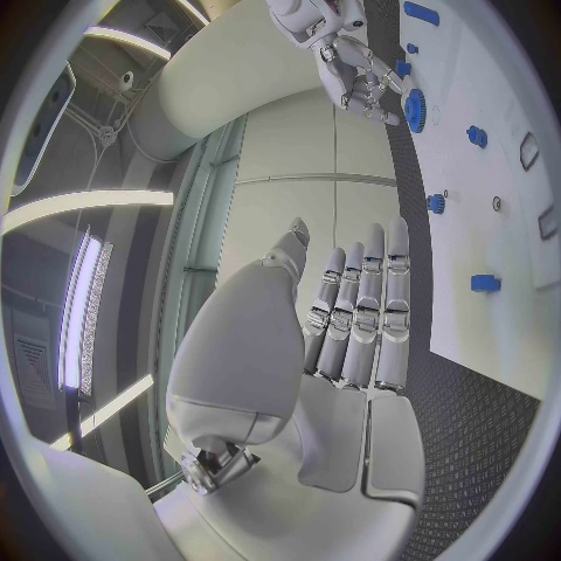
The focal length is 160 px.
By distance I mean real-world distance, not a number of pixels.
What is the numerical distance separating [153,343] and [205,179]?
1718mm

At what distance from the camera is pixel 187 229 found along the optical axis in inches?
65.31

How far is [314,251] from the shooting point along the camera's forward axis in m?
0.96

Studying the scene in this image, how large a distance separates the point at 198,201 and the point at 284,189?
1296 mm

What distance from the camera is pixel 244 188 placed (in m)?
1.19

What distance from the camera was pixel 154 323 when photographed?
4.556 ft

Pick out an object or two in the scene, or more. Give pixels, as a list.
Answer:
- gear (415, 109)

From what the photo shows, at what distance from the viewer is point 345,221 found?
0.92 meters

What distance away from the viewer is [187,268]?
1.72 metres

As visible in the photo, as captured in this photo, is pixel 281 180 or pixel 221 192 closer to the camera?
pixel 281 180

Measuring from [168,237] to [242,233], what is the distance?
1004 mm

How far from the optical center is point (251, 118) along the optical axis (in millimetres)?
1252

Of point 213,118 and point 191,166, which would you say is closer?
point 213,118

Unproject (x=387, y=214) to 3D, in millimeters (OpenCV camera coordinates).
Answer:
(648, -346, 827)

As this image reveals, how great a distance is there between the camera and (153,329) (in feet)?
4.52

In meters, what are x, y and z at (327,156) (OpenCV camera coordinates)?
(0.320, -0.739, 0.977)

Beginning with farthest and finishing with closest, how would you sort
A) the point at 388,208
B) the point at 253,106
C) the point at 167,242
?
the point at 167,242 > the point at 253,106 > the point at 388,208

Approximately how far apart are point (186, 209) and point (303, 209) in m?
1.44
